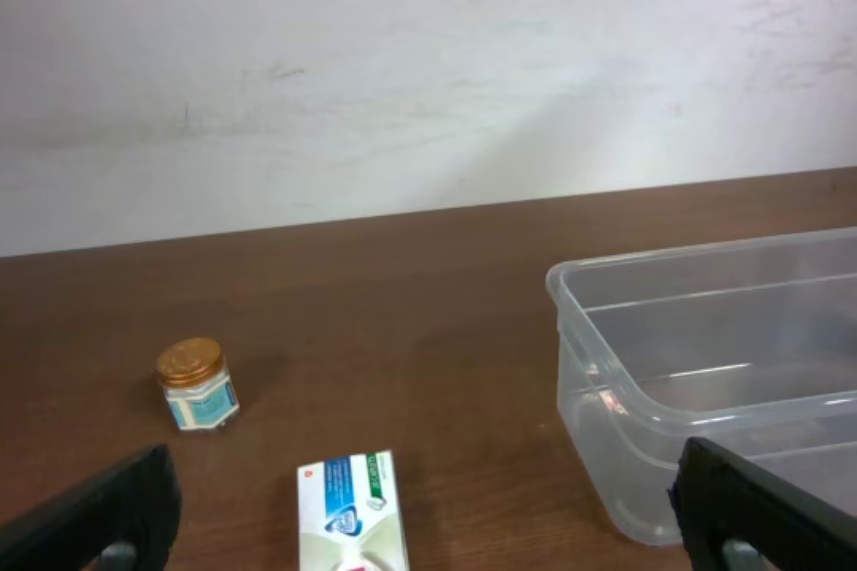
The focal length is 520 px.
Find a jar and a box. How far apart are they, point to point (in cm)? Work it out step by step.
Jar: pixel (192, 373), depth: about 31.7 cm
Box: pixel (346, 489), depth: about 25.9 cm
Offset in the image plane: about 11.6 cm
Depth offset = 31.7 - 25.9 = 5.8 cm
Distance = sqrt(offset in the image plane^2 + depth offset^2) = sqrt(11.6^2 + 5.8^2) = 13.0 cm
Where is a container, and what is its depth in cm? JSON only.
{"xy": [741, 341], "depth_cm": 34.8}
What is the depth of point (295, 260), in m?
0.542
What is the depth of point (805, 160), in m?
0.688
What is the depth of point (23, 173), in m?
0.554
